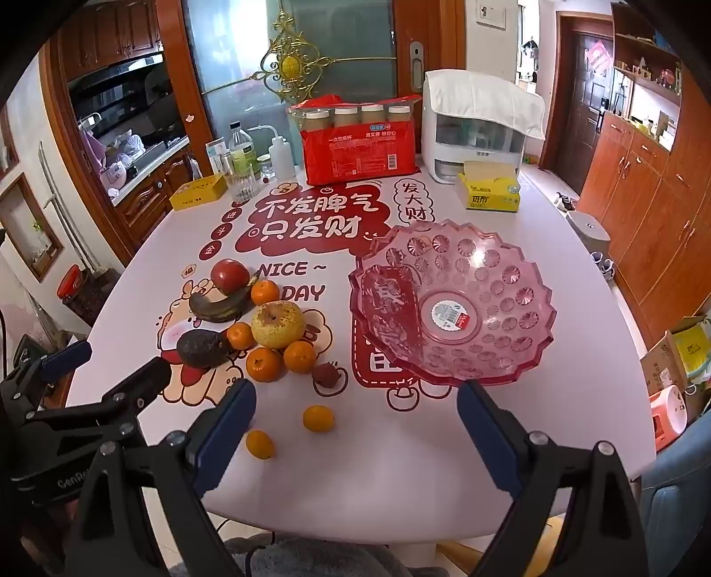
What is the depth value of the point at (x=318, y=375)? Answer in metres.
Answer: Looks like 0.314 m.
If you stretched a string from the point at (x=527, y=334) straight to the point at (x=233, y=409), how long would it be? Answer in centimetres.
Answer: I'd say 33.1 cm.
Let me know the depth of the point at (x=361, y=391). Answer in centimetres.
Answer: Its depth is about 31.9 cm.
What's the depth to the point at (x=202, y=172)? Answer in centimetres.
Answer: Estimated at 75.1 cm.
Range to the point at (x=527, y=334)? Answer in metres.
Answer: 0.293 m, roughly.
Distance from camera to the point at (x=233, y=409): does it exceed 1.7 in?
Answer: Yes.
